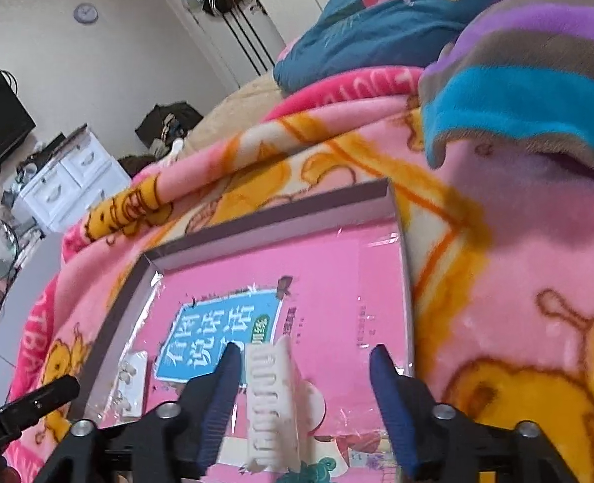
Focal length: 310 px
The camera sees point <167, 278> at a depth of 0.352 metres.
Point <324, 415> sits 0.157 metres from the camera.
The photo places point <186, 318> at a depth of 0.279 metres.
